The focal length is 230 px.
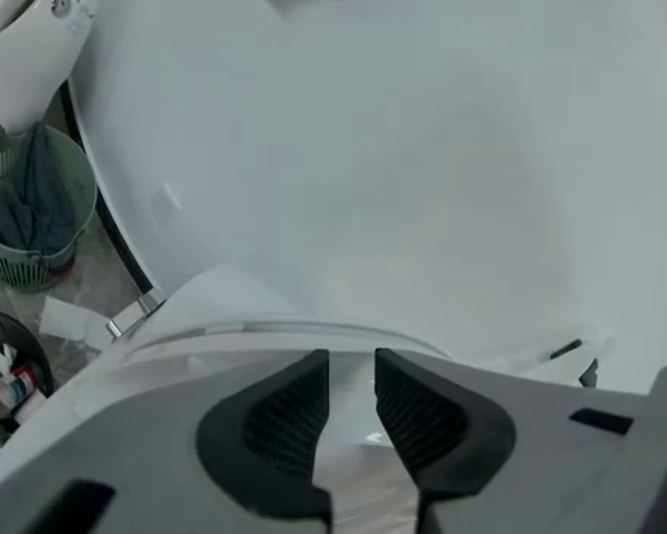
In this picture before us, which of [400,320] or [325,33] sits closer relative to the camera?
[325,33]

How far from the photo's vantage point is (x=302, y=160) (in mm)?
414

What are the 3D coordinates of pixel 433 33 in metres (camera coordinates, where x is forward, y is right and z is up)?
(0.258, 0.174, 0.413)

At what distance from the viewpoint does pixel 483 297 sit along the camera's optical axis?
44.2cm

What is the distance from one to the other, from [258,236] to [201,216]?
0.169 m

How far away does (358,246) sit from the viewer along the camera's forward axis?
18.13 inches

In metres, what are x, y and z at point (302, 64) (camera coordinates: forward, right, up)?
(0.335, -0.067, 0.384)

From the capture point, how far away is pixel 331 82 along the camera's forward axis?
0.340m

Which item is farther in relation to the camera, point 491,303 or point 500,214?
point 491,303

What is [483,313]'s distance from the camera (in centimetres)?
45.6

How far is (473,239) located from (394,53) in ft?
1.263

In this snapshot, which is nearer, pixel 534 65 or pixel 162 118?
pixel 534 65

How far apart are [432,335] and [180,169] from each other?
73.9 cm

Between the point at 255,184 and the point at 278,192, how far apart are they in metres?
0.056

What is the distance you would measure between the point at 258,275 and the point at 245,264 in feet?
0.139

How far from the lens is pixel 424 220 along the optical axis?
0.408 metres

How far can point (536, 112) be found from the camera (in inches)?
10.54

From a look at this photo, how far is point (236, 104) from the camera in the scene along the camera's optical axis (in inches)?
15.49

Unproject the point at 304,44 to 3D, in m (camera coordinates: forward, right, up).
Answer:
(0.317, -0.066, 0.423)

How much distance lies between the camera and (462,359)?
522 mm

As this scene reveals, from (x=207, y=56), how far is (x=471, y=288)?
795mm
